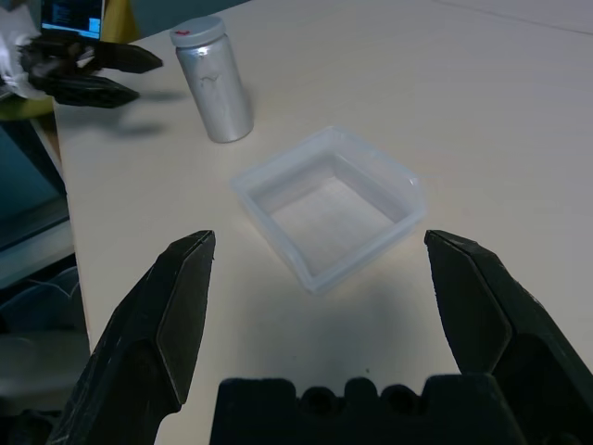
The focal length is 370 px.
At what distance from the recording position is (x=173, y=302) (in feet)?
0.281

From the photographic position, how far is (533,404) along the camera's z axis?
0.074 meters

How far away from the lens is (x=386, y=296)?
0.774 feet

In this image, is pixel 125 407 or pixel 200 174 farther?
pixel 200 174

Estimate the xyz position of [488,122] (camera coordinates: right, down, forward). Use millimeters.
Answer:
(189, -95, 345)

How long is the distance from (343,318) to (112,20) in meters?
0.752

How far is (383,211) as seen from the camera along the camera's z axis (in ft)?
0.952

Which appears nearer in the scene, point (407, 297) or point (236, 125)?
point (407, 297)

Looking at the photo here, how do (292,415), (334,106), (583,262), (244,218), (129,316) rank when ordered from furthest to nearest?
(334,106) → (244,218) → (583,262) → (129,316) → (292,415)

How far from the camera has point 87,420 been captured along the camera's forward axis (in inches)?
2.36

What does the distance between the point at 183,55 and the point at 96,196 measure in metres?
0.164

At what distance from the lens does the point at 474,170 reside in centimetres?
30.3

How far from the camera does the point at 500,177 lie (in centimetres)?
29.2

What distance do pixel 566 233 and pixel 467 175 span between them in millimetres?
83

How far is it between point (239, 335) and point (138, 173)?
0.234 m

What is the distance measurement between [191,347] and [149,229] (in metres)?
0.243

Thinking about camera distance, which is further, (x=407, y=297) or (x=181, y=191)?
(x=181, y=191)

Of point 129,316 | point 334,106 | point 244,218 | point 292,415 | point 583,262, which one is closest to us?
point 292,415

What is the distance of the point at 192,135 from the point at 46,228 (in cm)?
137.5

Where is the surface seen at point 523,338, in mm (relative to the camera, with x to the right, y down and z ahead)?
(49, 25, 75)

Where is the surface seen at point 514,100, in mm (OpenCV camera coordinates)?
(226, -122, 363)

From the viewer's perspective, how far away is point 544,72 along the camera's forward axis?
38.8cm

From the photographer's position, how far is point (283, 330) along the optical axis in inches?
9.06
